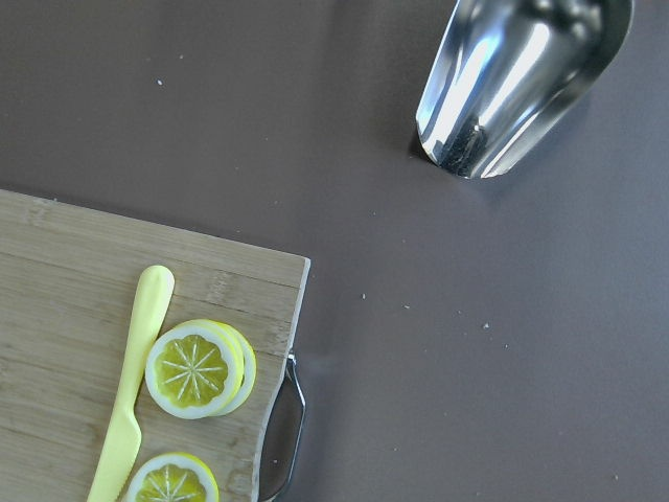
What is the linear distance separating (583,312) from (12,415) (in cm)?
37.9

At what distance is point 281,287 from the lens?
31.1 cm

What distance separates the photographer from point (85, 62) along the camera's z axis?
1.138 feet

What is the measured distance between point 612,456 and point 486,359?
0.318 ft

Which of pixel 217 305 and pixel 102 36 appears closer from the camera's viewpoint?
pixel 217 305

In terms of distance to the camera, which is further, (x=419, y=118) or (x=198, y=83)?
(x=198, y=83)

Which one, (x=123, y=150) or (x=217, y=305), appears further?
(x=123, y=150)

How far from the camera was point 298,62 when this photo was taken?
0.334 m

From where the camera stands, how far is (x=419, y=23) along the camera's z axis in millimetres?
328

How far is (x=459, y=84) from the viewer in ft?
0.984

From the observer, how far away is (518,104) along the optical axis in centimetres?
29.8

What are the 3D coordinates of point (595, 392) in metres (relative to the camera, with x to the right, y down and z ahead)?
(0.165, 0.091, 0.306)

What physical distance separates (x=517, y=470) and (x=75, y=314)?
304mm

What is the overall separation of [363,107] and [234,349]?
0.592ft

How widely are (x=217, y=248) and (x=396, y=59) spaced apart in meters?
0.175

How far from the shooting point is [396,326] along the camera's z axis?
0.319m

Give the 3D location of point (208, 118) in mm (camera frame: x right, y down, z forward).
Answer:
(-89, -91, 337)

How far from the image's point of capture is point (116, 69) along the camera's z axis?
1.130ft

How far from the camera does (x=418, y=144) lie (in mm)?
324

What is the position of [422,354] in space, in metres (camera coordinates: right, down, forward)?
(0.057, 0.068, 0.316)

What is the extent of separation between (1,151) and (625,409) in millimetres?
460
